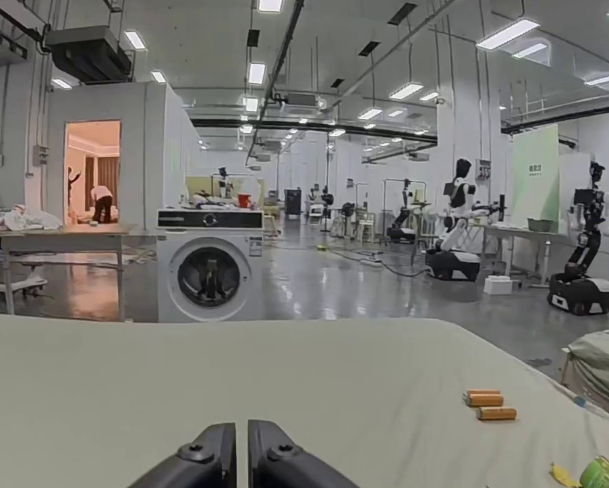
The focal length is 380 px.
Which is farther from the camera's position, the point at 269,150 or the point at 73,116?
the point at 269,150

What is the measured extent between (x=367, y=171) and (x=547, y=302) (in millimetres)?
5220

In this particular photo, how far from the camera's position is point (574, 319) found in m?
3.153

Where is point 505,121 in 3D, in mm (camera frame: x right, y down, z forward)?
(5129, -3071, 8645)

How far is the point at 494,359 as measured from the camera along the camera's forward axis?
0.849 metres

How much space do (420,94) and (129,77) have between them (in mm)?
6213

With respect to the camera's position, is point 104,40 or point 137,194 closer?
point 104,40

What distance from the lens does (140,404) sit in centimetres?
56.3

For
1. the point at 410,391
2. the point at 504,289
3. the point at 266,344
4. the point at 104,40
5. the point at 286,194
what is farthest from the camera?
the point at 286,194

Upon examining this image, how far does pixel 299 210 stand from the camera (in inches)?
311.00

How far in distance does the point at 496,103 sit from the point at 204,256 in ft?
22.602

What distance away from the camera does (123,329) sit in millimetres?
910

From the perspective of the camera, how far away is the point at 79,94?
605.9cm

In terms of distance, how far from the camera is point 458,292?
13.820 feet

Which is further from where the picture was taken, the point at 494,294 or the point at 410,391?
the point at 494,294

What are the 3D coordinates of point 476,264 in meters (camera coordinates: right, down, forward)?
(2.239, 0.243, 4.701)

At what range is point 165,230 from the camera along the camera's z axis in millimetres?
1996

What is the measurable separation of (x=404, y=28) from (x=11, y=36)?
829.7 cm

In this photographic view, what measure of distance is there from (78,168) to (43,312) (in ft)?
16.611

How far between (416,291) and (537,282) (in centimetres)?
213.0

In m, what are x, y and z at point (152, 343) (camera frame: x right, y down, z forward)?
(-0.359, 0.237, 0.840)

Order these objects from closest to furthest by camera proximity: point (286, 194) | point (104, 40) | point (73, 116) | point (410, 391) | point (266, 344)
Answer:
1. point (410, 391)
2. point (266, 344)
3. point (104, 40)
4. point (73, 116)
5. point (286, 194)

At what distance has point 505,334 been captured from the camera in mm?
2765
